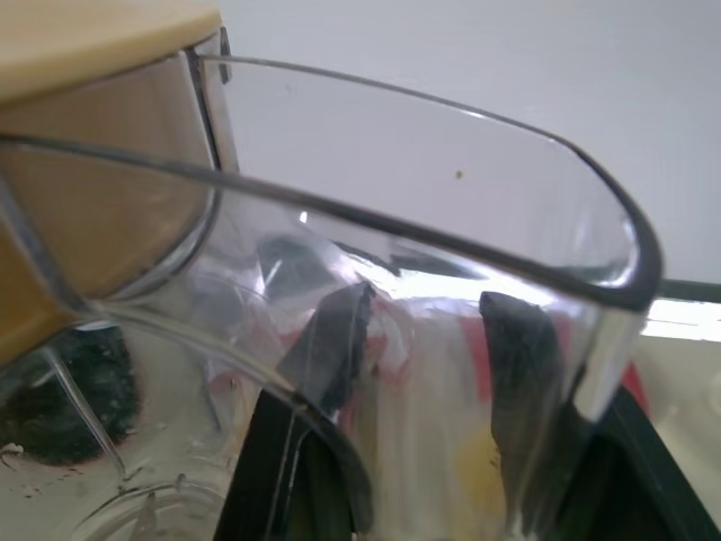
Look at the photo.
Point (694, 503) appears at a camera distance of 5.9 centimetres.
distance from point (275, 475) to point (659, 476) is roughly 5.3 centimetres
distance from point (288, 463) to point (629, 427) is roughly 5.0 centimetres
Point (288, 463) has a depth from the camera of 6.0 centimetres.
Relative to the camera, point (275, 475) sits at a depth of 5.9 centimetres.
